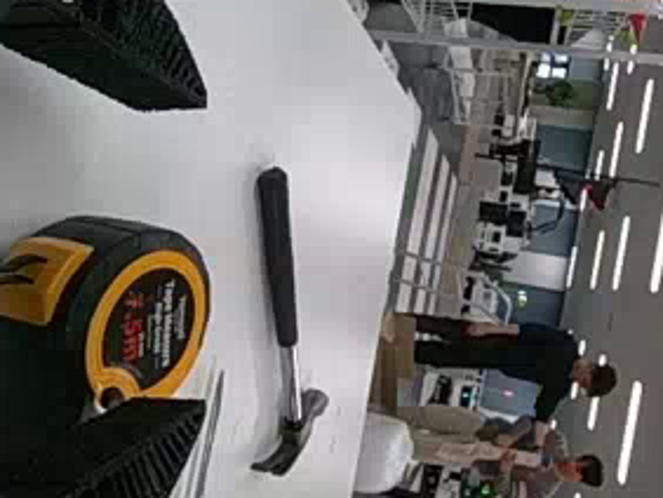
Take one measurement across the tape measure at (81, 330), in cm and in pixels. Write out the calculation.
Actual span ≈ 6.4 cm
Endpoints: (47, 228), (107, 406)
Apparent span = sqrt((107 - 47)^2 + (406 - 228)^2) = 188 px
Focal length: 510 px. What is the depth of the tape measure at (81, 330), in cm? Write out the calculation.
Distance from the camera = focal length * actual span / apparent span = 510 * 6.4 / 188 = 17.4 cm
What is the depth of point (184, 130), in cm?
25.0
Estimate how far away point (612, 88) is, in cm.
978.4
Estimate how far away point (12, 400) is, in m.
0.162
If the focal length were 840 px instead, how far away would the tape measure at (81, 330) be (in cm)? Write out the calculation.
Distance from the camera = focal length * actual span / apparent span = 840 * 6.4 / 188 = 28.6 cm
